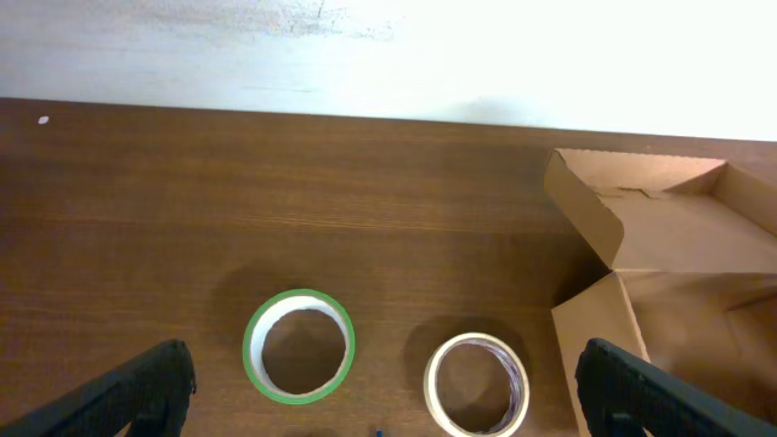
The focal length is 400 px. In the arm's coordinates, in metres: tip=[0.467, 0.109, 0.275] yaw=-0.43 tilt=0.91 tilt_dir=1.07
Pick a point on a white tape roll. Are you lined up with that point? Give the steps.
White tape roll: at (516, 407)
Going straight down, the gripper lands at: (357, 396)
Offset right in the picture ≈ 0.138 m
Offset up in the picture ≈ -0.007 m
Picture right, in the arm's axes = (cos(yaw), sin(yaw)) = (cos(-0.43), sin(-0.43)) = (0.909, -0.417)
Picture up, in the arm's axes = (-sin(yaw), cos(yaw)) = (0.417, 0.909)
Move = offset right * picture right + offset up * picture up = 0.138 * (0.909, -0.417) + (-0.007) * (0.417, 0.909) = (0.123, -0.064) m
Target = tip + move = (0.467, 0.109) + (0.123, -0.064) = (0.590, 0.045) m
Length of the move = sqrt(0.123^2 + (-0.064)^2) = 0.139 m
Lined up (within 0.02 m)? 0.139 >= 0.02, so no
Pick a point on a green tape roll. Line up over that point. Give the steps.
Green tape roll: at (298, 299)
Going straight down, the gripper lands at: (357, 396)
Offset right in the picture ≈ -0.056 m
Offset up in the picture ≈ 0.073 m
Picture right, in the arm's axes = (cos(yaw), sin(yaw)) = (cos(-0.43), sin(-0.43)) = (0.909, -0.417)
Picture up, in the arm's axes = (-sin(yaw), cos(yaw)) = (0.417, 0.909)
Move = offset right * picture right + offset up * picture up = -0.056 * (0.909, -0.417) + 0.073 * (0.417, 0.909) = (-0.020, 0.090) m
Target = tip + move = (0.467, 0.109) + (-0.020, 0.090) = (0.447, 0.199) m
Length of the move = sqrt((-0.020)^2 + 0.090^2) = 0.092 m
Already lined up (within 0.02 m)? 0.092 >= 0.02, so no
